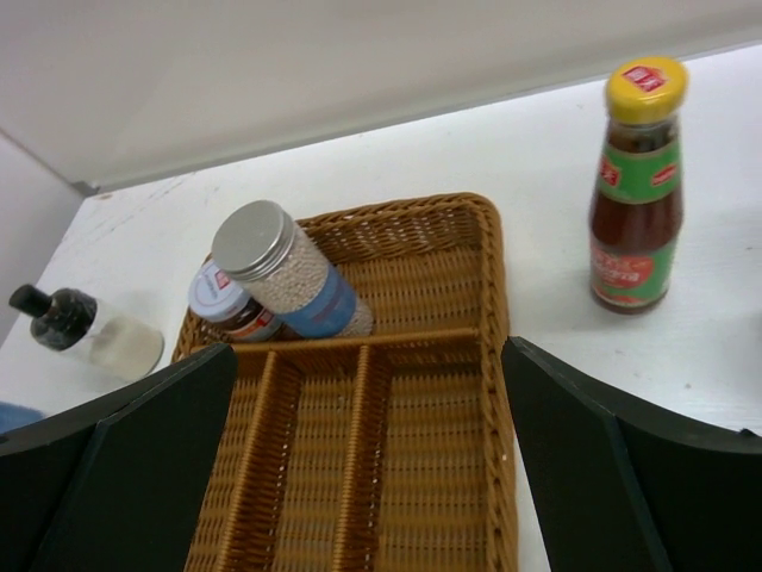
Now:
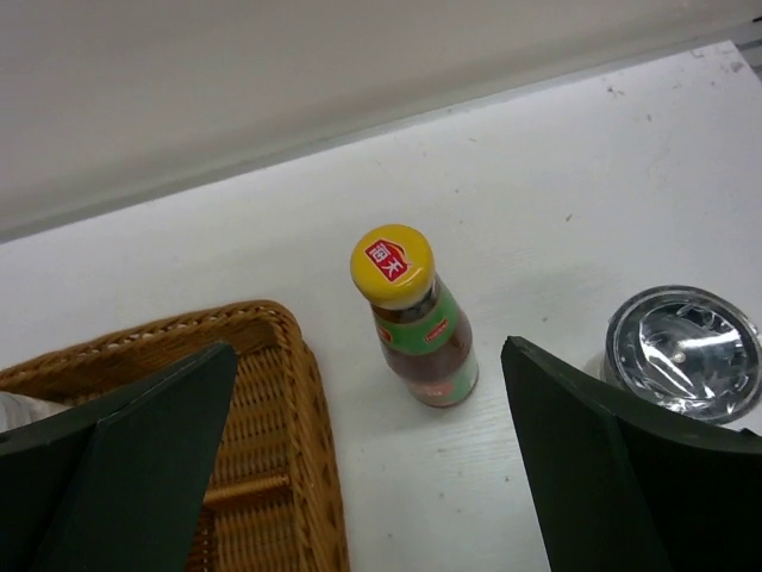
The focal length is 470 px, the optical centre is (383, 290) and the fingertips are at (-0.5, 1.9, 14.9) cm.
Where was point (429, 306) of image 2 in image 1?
[663, 142]
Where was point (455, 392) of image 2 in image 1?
[650, 282]
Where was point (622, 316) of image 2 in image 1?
out of view
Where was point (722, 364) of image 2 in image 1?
out of view
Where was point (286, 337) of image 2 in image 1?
[488, 222]
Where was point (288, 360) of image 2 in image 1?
[488, 240]
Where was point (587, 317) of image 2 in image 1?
out of view
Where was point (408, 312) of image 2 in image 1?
[646, 143]
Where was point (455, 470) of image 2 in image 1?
[632, 371]
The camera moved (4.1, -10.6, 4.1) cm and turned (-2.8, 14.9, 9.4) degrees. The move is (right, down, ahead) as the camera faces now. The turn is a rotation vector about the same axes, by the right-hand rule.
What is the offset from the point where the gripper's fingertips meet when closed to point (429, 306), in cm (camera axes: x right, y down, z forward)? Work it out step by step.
Same point in image 1: (663, 142)
Lens distortion: small
Corrected for the turn = (663, 142) rotated by (2.8, -14.9, -9.4) degrees = (494, 102)
Shift in y = 102 - 306 = -204 px
Pixels from centre = 102 - 290 = -188 px
Depth = (focal length * move down - pixels from centre * move ahead) / shift = (470 * (-10.6) - (-188) * 4.1) / (-204) = (-4982 - (-770.8)) / (-204) = -4211.2 / (-204) = 20.6 cm
Right of the camera = (x - centre x) * depth / focal length = (429 - 383) * 20.6 / 470 = 2.0 cm
Down from the camera = (y - centre y) * depth / focal length = (306 - 290) * 20.6 / 470 = 0.7 cm
Offset = (right, down, depth) - fingertips = (2.0, 0.7, 20.6) - (-0.5, 1.9, 14.9) = (2.5, -1.2, 5.7) cm
Between the fingers? no
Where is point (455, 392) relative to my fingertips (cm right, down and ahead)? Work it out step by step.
Same point in image 1: (650, 282)
Lens distortion: small
Corrected for the turn = (650, 282) rotated by (2.8, -14.9, -9.4) degrees = (501, 231)
Shift in y = 231 - 392 = -161 px
Pixels from centre = 231 - 290 = -59 px
Depth = (focal length * move down - pixels from centre * move ahead) / shift = (470 * (-10.6) - (-59) * 4.1) / (-161) = (-4982 - (-241.9)) / (-161) = -4740.1 / (-161) = 29.4 cm
Right of the camera = (x - centre x) * depth / focal length = (455 - 383) * 29.4 / 470 = 4.5 cm
Down from the camera = (y - centre y) * depth / focal length = (392 - 290) * 29.4 / 470 = 6.4 cm
Offset = (right, down, depth) - fingertips = (4.5, 6.4, 29.4) - (-0.5, 1.9, 14.9) = (5.0, 4.5, 14.5) cm
Between the fingers? no
